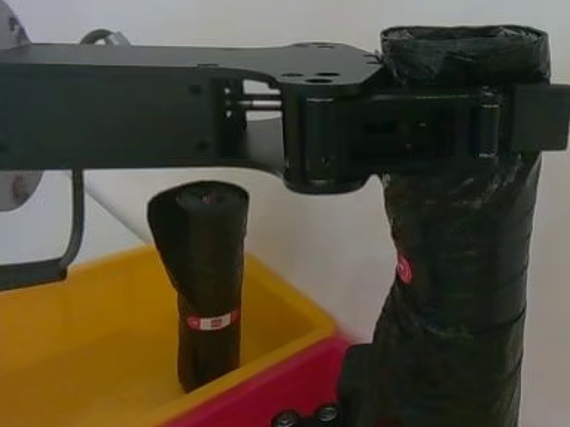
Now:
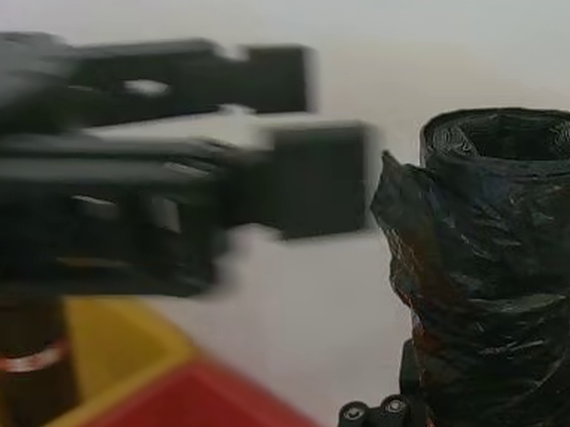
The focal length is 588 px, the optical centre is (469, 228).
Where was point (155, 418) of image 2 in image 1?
[304, 382]
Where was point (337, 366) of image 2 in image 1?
hidden
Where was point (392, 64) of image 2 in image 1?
hidden
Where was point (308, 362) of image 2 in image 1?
hidden
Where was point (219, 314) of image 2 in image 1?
[362, 298]
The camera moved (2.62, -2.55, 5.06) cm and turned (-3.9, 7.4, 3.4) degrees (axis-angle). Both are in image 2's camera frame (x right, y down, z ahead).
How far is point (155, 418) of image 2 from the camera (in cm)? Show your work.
Same point in image 1: (304, 382)
Lens distortion: small
Without the rotation = (304, 382) rotated by (3.9, -7.4, -3.4) degrees = (231, 358)
Parallax in x = 231 - 155 = 76 px
Pixels from centre = 231 - 469 = -238 px
Depth = (focal length * move right - pixels from centre * move ahead) / parallax = (588 * 2.62 - (-238) * 5.06) / 76 = (1540.56 - (-1204.28)) / 76 = 2744.84 / 76 = 36.1 cm
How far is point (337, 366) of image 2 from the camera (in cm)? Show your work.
Same point in image 1: hidden, so can't triangulate
Depth ~ 32.9 cm
